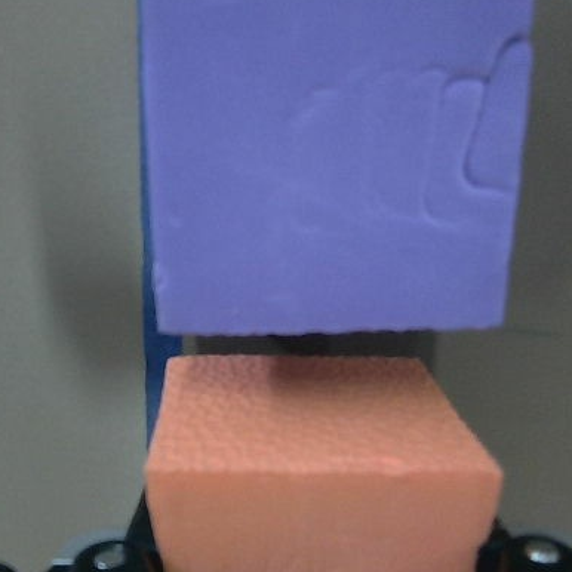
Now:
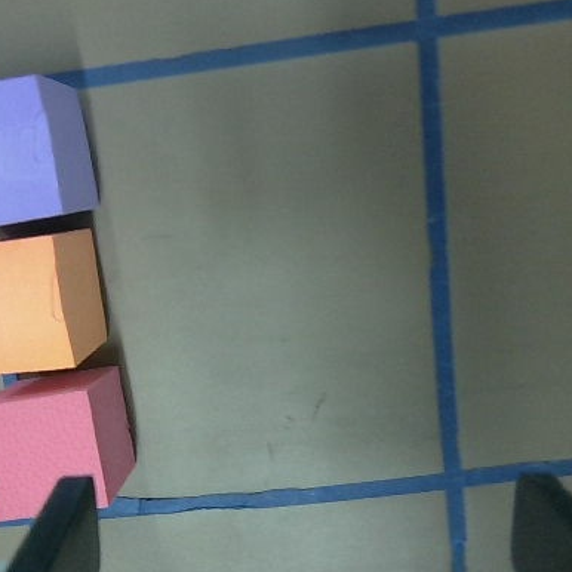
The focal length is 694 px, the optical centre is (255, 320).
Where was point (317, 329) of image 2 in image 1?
out of view
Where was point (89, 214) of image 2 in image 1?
hidden
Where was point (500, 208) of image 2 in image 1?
out of view
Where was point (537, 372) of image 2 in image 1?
out of view
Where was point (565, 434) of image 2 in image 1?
out of view
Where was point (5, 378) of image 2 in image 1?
hidden
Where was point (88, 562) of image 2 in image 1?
on the gripper
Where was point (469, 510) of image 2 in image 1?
out of view
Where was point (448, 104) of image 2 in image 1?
out of view
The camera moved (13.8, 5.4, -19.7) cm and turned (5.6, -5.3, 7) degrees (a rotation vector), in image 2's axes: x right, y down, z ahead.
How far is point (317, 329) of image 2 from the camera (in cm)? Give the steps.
In image 1: out of view, so can't triangulate
Depth by eye ≈ 37.2 cm
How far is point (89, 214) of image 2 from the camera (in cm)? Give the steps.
In image 1: hidden, so can't triangulate
Depth by eye ≈ 36.9 cm
